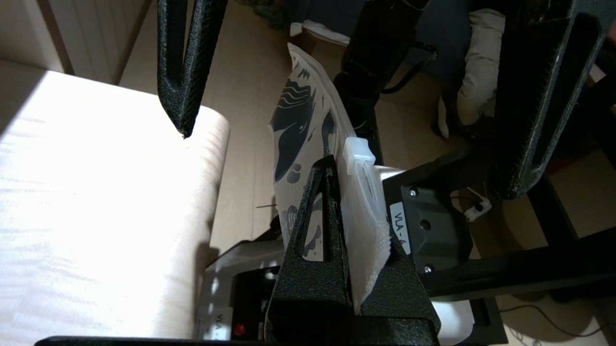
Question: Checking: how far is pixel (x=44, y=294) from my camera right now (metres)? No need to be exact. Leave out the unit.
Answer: 0.26

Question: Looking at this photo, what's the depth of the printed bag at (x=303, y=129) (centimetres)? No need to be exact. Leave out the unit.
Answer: 16

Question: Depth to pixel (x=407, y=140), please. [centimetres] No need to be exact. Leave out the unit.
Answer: 173

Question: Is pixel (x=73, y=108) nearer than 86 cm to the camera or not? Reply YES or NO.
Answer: YES

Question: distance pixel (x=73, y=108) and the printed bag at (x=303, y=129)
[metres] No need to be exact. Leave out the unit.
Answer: 0.33

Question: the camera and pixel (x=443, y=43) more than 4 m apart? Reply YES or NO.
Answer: NO

